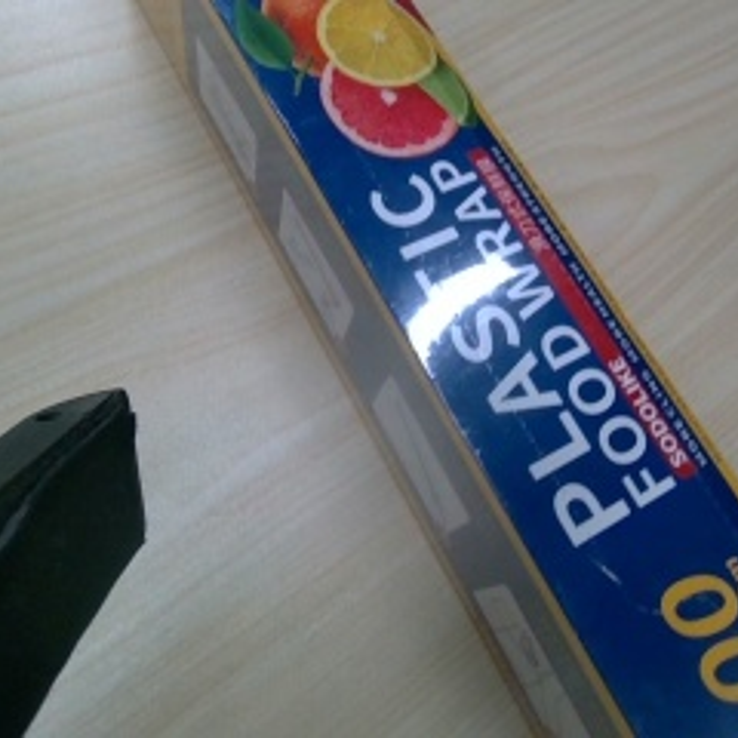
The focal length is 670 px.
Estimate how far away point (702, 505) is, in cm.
13.1
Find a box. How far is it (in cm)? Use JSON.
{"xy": [659, 631], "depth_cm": 12.1}
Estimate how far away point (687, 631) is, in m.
0.122
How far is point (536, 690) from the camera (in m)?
0.146
